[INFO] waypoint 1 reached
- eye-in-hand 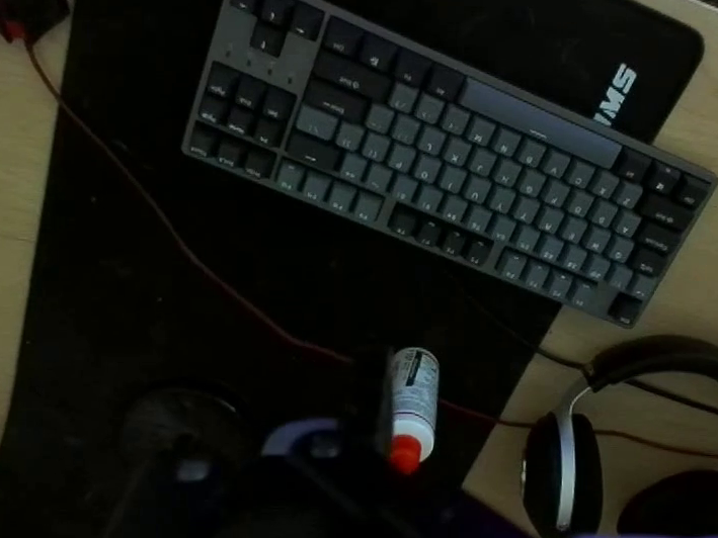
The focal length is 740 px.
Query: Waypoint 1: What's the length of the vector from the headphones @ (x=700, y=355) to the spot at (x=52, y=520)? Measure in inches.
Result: about 24.9 inches
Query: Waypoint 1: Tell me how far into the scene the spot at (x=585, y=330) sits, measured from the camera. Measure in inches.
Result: about 23.4 inches
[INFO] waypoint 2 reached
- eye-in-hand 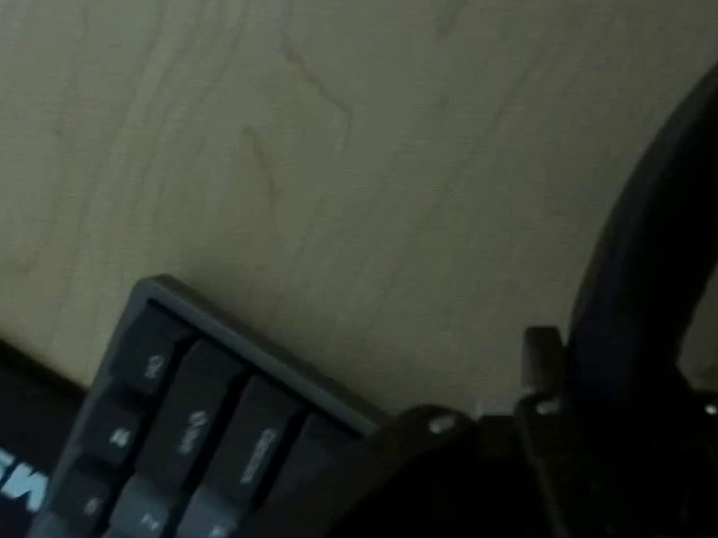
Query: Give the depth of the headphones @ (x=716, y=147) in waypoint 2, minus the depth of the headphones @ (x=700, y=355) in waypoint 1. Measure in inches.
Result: -16.7 inches
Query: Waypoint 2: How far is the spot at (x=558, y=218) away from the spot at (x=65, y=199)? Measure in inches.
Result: about 6.1 inches
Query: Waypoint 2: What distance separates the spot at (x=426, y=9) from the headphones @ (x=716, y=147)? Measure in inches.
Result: about 4.3 inches
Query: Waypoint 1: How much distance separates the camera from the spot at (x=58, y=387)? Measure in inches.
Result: about 27.5 inches
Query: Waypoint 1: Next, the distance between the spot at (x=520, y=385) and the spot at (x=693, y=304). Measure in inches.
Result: about 6.3 inches
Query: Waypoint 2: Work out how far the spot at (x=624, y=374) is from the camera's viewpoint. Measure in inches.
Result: about 4.9 inches
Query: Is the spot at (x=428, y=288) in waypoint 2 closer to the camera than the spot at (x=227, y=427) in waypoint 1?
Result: yep
